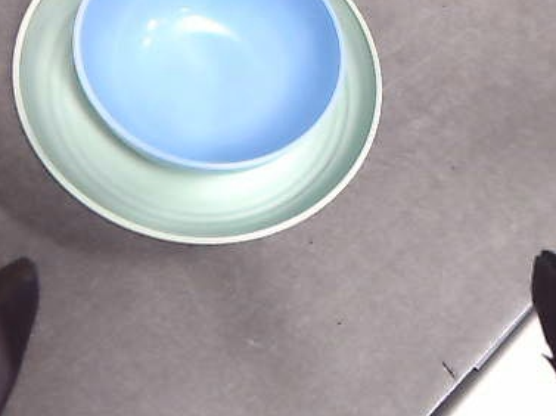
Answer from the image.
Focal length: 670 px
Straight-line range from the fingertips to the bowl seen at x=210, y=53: 284 mm.
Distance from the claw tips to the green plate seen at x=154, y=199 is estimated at 224 mm.
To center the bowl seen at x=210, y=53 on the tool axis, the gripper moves 47 mm left and 35 mm down.
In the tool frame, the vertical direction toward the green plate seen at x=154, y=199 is down.
